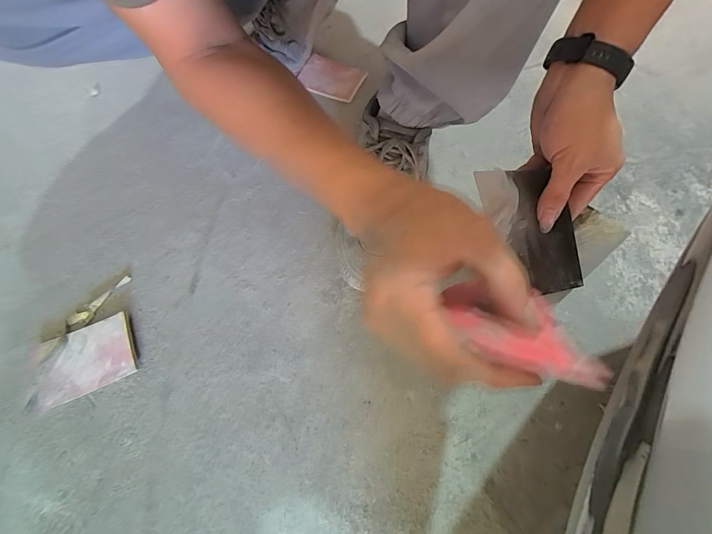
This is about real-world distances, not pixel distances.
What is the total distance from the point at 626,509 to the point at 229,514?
33.5cm

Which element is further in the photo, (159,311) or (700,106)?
(700,106)

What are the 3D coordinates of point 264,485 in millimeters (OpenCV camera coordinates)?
(-92, 221, 332)

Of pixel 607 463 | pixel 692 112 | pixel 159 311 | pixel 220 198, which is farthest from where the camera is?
pixel 692 112

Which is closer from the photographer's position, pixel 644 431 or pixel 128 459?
pixel 644 431

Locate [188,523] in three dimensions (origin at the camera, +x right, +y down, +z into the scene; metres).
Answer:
(-0.163, 0.249, 0.319)

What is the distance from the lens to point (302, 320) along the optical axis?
1.307ft

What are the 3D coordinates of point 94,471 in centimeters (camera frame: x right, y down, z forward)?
(-26.3, 20.6, 33.0)

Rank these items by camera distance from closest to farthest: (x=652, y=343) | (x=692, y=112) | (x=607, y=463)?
(x=607, y=463) < (x=652, y=343) < (x=692, y=112)

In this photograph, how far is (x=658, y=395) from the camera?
14.8 centimetres

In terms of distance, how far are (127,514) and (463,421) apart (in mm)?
349

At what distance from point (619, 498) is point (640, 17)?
12.59 inches

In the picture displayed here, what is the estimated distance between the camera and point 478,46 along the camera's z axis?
0.24 m

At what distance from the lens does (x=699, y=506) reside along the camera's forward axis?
8.1 cm

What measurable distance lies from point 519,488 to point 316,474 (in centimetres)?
20.9

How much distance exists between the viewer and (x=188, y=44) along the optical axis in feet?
0.88

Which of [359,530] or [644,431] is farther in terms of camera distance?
[359,530]

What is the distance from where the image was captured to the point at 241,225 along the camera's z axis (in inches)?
17.51

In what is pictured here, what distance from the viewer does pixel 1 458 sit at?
0.33m

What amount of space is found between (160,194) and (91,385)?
25.6cm

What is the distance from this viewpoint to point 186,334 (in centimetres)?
39.0

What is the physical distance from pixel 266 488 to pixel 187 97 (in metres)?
0.39

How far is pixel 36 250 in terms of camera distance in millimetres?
413
